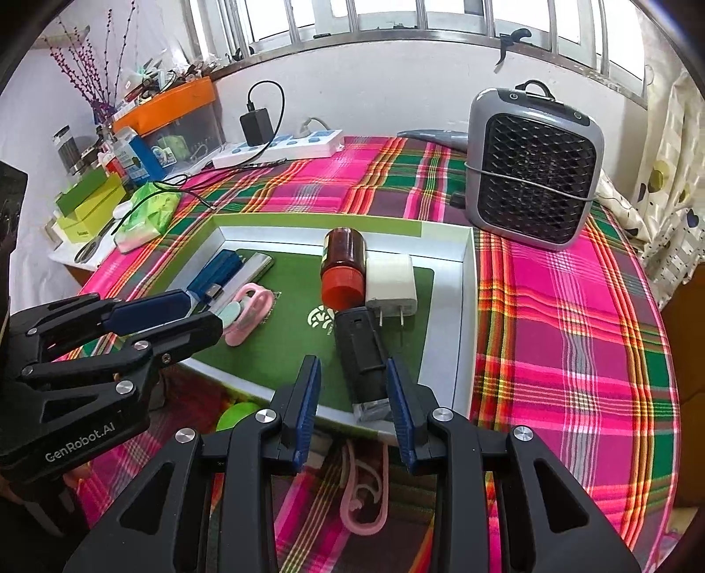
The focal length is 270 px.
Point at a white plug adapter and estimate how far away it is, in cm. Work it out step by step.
Pixel: (392, 284)
Opposite edges: (366, 287), (415, 288)
Span in the image = sqrt((415 - 366)^2 + (288 - 287)^2) = 49 px
Physical span: about 3.2 cm
Distance = focal length * physical span / span in the image = 270 * 3.2 / 49 = 17.6 cm
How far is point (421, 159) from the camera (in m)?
0.344
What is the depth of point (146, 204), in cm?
29.7
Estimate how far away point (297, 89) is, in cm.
48.3
